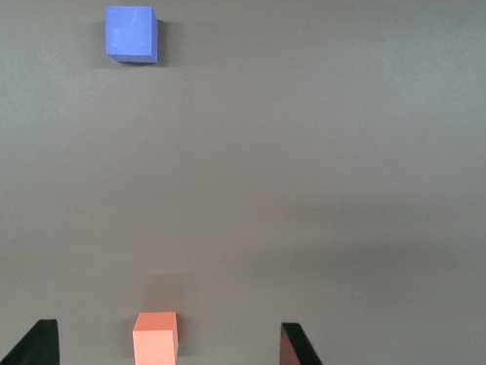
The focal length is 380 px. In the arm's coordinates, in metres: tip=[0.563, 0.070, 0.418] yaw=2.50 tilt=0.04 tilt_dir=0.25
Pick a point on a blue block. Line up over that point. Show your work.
Blue block: at (131, 24)
Where the gripper would land: (195, 189)
Gap right in the picture ≈ -0.079 m
Gap up in the picture ≈ 0.222 m
Picture right, in the arm's axes = (cos(yaw), sin(yaw)) = (cos(2.50), sin(2.50)) = (-0.801, 0.598)
Picture up, in the arm's axes = (-sin(yaw), cos(yaw)) = (-0.598, -0.801)
Move = gap right · picture right + gap up · picture up = -0.079 · (-0.801, 0.598) + 0.222 · (-0.598, -0.801) = (-0.069, -0.225) m
New position = tip + move = (0.563, 0.070) + (-0.069, -0.225) = (0.494, -0.155) m
Distance to move = √((-0.069)² + (-0.225)²) = 0.235 m
Lined up before the move (within 0.02 m)? 0.235 ≥ 0.02, so no
